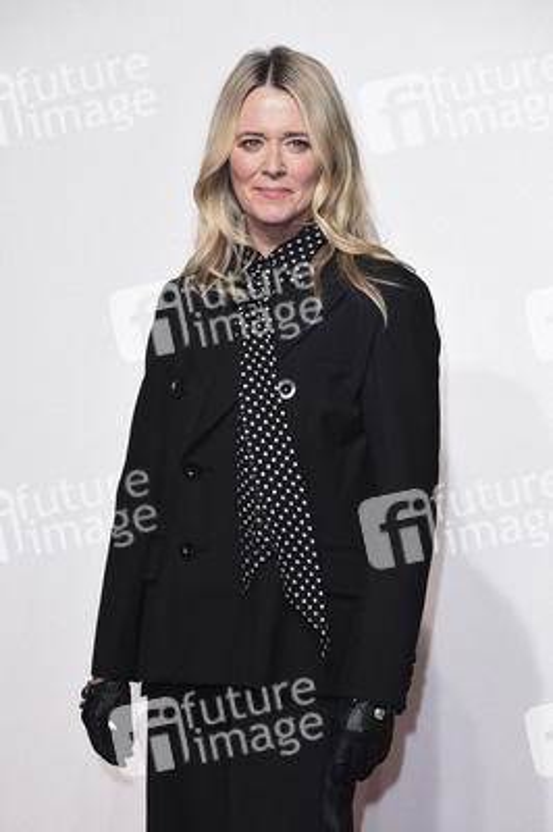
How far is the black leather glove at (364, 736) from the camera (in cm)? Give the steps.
Edge pixels: (355, 700), (355, 783)
True size ≈ 10.4 cm
Size in pixels = 783 − 700 = 83 px
Focal length ≈ 3470 px
Distance from the camera = focal length × true size / size in pixels = 3470 × 10.4 / 83 = 434.8 cm
